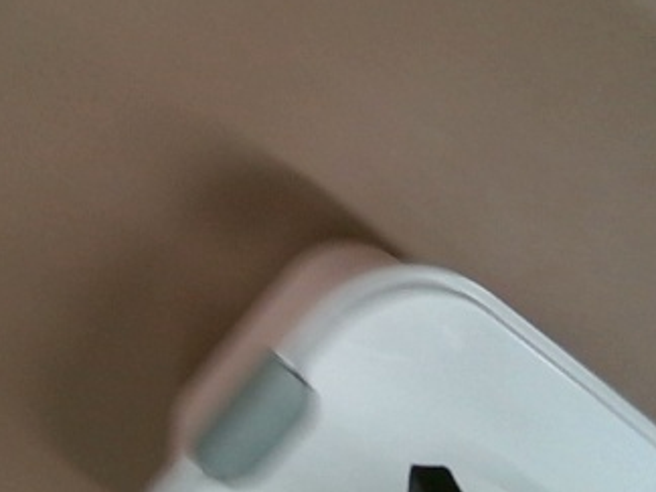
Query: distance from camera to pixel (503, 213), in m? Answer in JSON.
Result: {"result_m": 0.545}
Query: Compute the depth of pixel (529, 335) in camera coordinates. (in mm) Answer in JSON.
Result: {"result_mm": 397}
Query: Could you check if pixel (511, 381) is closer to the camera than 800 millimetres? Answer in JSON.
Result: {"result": true}
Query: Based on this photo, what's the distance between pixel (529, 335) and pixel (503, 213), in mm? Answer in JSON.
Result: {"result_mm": 163}
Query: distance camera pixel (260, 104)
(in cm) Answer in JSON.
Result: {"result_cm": 48.8}
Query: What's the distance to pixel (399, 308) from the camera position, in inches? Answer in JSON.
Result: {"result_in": 14.7}
